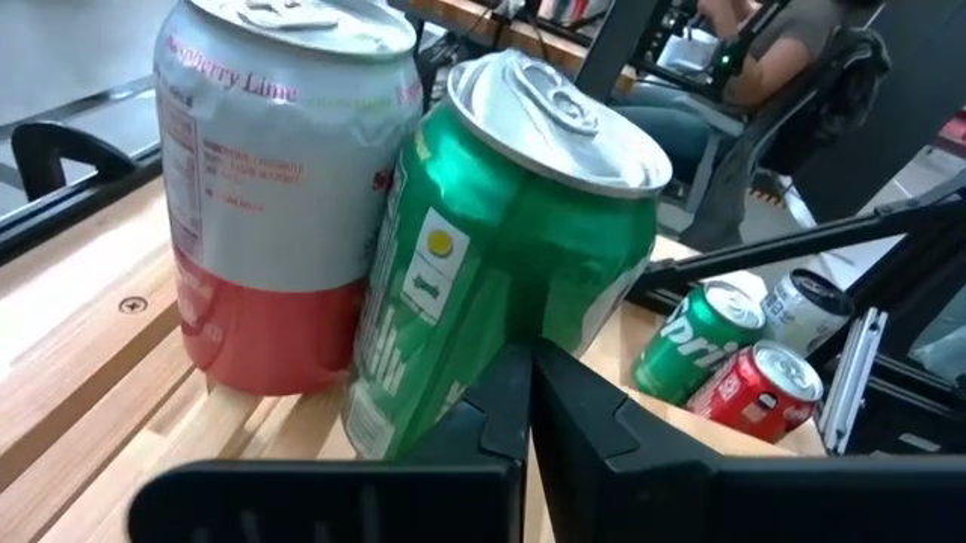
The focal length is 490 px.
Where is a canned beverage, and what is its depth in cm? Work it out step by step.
Location: (716, 323)
Edge pixels: (671, 315), (715, 367)
Apparent size = √((715 - 671)² + (367 - 315)²) = 68 px
Physical size ≈ 5.6 cm
Distance = focal length · physical size / apparent size = 490 · 5.6 / 68 = 40.4 cm
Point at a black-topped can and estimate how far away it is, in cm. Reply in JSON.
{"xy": [806, 306], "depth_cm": 39.5}
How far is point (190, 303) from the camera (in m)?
0.144
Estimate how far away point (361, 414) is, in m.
0.148
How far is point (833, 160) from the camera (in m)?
3.027
